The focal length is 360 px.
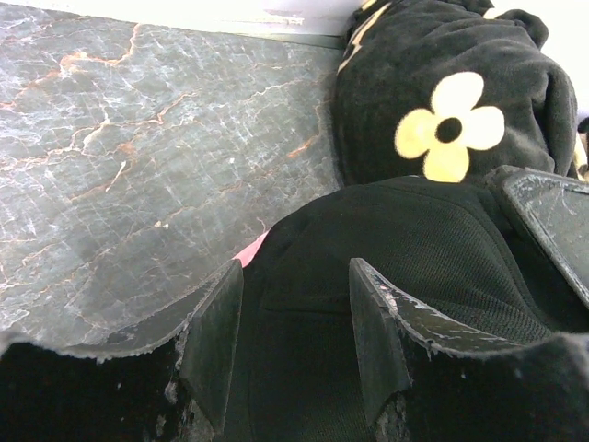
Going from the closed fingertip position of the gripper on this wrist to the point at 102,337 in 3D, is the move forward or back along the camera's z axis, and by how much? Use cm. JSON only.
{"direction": "forward", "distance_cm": 11.4}

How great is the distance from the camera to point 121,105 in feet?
1.067

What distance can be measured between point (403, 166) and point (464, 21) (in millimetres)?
191

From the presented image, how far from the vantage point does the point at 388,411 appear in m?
0.084

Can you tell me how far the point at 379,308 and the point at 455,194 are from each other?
0.103 m

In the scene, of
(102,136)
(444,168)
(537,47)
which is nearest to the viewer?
(102,136)

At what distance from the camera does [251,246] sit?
36.2cm

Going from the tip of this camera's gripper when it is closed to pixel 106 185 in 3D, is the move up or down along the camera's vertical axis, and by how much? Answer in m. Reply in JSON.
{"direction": "up", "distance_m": 0.048}

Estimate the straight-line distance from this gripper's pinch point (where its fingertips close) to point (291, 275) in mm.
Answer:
30

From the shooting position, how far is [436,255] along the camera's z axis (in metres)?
0.151

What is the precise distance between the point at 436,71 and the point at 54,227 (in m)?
0.373

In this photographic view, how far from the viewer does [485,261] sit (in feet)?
0.471

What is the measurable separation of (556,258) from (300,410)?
119mm

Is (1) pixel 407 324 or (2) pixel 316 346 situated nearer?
(1) pixel 407 324

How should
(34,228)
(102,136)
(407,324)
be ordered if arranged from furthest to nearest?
(102,136)
(34,228)
(407,324)

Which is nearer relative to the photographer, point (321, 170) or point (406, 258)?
point (406, 258)

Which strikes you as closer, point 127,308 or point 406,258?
point 406,258

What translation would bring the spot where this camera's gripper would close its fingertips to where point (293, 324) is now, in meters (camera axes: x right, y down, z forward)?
(-0.001, 0.028, 0.013)

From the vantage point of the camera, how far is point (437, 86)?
35.8cm

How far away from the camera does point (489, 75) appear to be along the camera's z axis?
13.42 inches

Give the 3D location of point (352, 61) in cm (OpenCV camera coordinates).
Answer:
(6.8, -20.7, 46.6)

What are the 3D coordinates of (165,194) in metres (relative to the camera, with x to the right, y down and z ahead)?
(-0.123, -0.023, 0.327)

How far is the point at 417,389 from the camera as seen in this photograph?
0.066 m

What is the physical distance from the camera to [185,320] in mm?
83

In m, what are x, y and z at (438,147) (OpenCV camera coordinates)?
(0.139, -0.073, 0.359)

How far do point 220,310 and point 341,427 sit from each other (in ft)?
0.231

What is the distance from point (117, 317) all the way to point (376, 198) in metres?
0.217
